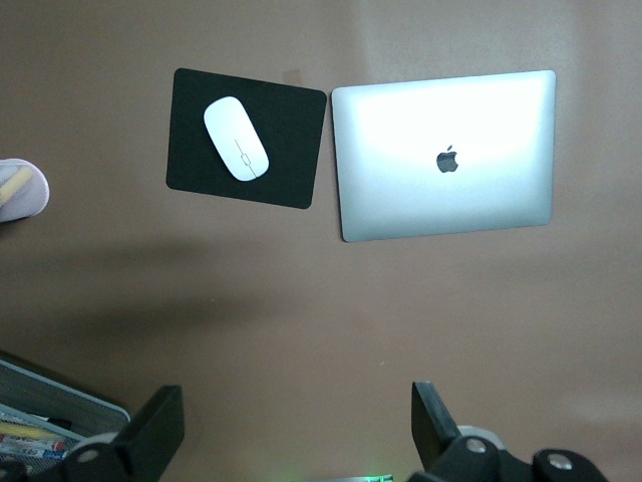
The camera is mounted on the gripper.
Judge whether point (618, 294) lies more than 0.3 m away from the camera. yes
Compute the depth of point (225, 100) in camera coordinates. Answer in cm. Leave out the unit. 51.0
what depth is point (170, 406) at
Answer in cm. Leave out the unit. 13.7
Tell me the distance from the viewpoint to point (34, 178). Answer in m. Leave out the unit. 0.523
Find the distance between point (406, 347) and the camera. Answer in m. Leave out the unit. 0.603
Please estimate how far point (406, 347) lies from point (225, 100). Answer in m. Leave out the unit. 0.444
